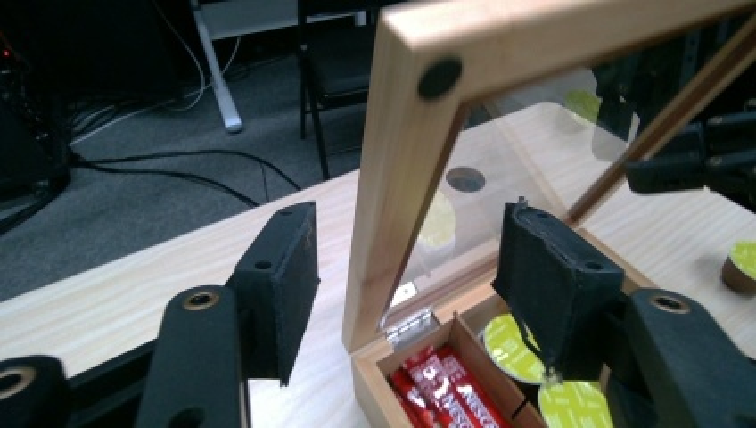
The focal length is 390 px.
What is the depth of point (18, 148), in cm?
122.1
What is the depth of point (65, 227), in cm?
125.9
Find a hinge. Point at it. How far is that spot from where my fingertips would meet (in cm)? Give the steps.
Where the fingertips would meet: at (410, 239), depth ≈ 11.4 cm
Hinge: at (416, 327), depth ≈ 27.2 cm
Ahead = object depth − fingertip depth = 27.2 − 11.4 = 15.8 cm
Right of the fingertips ≈ 1.7 cm
Down from the fingertips ≈ 7.2 cm
Total distance = √(ahead² + right² + down²) = √(15.8² + 1.7² + 7.2²) = 17.4 cm
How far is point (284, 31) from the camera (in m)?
2.194
